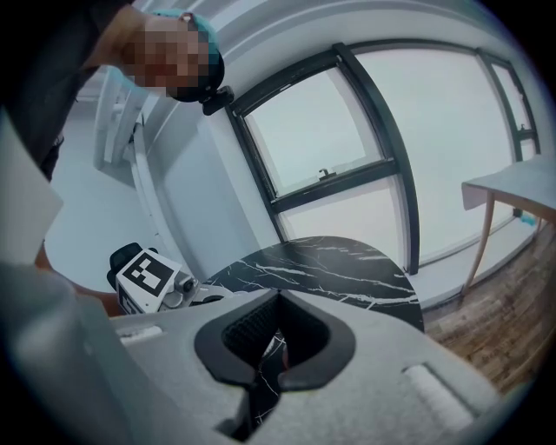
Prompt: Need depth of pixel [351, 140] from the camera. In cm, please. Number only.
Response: 69.2

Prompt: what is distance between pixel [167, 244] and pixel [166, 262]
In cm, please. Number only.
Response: 92.3

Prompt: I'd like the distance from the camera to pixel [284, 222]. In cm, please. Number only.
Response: 100.0

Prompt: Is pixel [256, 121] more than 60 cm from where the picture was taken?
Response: yes

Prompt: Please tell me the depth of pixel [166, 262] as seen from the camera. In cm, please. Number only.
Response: 14.9

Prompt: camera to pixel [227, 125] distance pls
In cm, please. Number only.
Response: 74.9

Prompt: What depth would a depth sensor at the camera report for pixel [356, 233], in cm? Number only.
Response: 85.2

